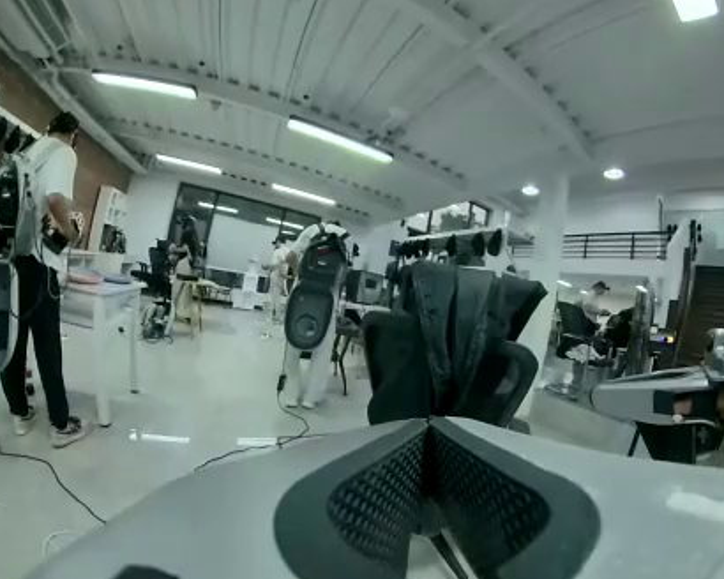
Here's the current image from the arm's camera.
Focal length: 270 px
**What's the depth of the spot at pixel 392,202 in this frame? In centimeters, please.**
532.7 cm.

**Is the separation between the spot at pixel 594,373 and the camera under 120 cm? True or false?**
False.

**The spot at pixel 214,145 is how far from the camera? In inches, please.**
167.4 in.

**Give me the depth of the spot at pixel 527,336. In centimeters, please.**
237.4 cm.

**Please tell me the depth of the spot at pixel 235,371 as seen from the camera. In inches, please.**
105.2 in.

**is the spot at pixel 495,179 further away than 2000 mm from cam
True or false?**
True.

